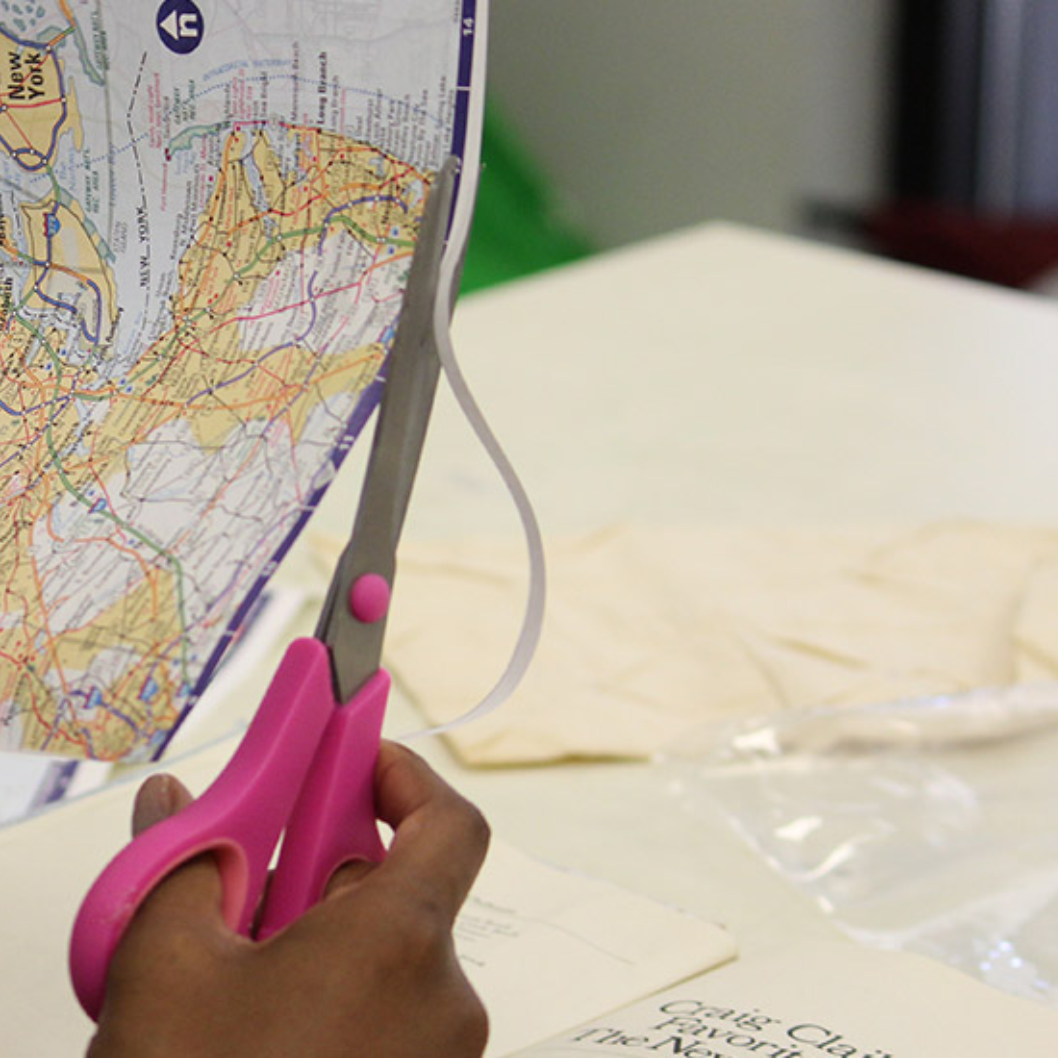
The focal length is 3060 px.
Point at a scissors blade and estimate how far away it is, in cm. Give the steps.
Location: (395, 447)
Edges: (339, 701), (454, 156)
Apparent size = √((454 - 339)² + (701 - 156)²) = 557 px
Real size ≈ 12.3 cm
Depth = focal length × real size / apparent size = 3060 × 12.3 / 557 = 67.6 cm
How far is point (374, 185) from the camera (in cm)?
68.0
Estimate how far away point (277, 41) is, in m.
0.691
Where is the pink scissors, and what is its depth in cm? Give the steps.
Location: (304, 691)
Edges: (97, 1016), (456, 158)
Apparent size = √((456 - 97)² + (1016 - 158)²) = 930 px
Real size ≈ 20.6 cm
Depth = focal length × real size / apparent size = 3060 × 20.6 / 930 = 67.8 cm
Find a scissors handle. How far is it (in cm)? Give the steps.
Location: (216, 824)
Edges: (77, 999), (327, 656)
Apparent size = √((327 - 77)² + (999 - 656)²) = 424 px
Real size ≈ 9.2 cm
Depth = focal length × real size / apparent size = 3060 × 9.2 / 424 = 66.4 cm
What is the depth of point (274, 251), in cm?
70.1
